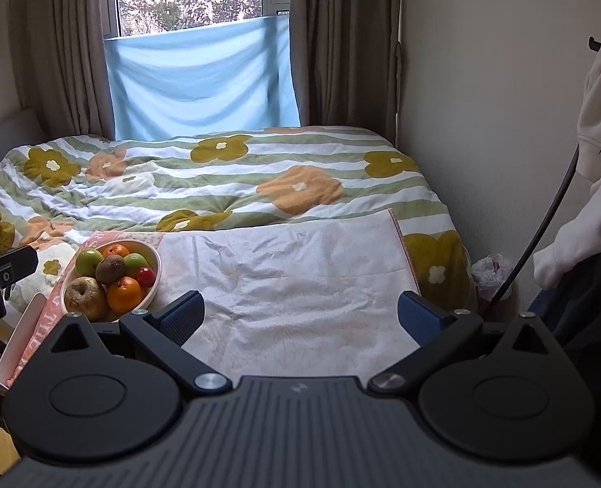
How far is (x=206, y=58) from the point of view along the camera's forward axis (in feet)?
4.493

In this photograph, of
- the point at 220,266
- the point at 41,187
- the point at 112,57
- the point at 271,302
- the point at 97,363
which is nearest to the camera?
the point at 97,363

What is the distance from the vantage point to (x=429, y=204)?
86.3cm

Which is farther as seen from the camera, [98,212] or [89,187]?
[89,187]

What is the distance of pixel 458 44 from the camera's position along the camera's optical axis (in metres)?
0.811

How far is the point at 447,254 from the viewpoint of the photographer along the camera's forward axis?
0.727 m

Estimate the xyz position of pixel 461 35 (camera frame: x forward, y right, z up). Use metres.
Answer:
(0.772, 0.582, 0.731)

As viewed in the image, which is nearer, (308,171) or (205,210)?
(205,210)

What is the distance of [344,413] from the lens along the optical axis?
0.047 meters

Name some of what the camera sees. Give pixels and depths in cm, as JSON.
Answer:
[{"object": "kiwi", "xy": [110, 269], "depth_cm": 38.0}, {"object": "pale cloth", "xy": [295, 281], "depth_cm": 46.7}, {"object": "green apple", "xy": [89, 261], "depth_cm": 39.9}, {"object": "brown russet apple", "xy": [85, 296], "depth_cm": 35.6}, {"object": "bed", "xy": [222, 183], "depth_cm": 105.1}, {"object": "small red fruit", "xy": [145, 275], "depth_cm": 41.7}]

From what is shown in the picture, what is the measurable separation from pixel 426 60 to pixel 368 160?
21.34 inches

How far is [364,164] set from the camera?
1135 mm

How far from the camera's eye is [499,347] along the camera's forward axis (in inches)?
2.54

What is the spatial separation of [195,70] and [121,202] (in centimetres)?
91.2

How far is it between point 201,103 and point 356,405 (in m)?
1.783

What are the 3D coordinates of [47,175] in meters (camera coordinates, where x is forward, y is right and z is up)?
(0.975, -1.135, 0.278)

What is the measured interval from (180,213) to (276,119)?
1.004m

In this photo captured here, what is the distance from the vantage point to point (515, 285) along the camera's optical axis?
74.7 centimetres
